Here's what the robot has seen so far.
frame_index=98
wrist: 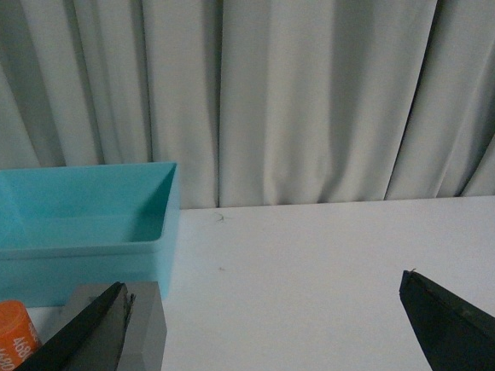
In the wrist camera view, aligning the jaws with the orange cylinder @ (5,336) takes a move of 21 cm left and 19 cm down.
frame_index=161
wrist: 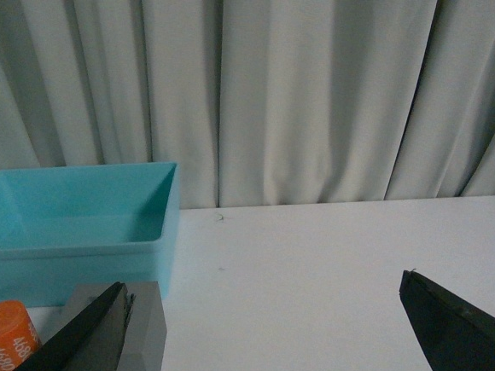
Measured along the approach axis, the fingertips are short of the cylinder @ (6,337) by 14 cm.
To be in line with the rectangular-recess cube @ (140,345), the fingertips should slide 8 cm left.
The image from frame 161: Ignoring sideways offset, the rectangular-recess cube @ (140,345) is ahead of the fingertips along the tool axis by 12 cm.
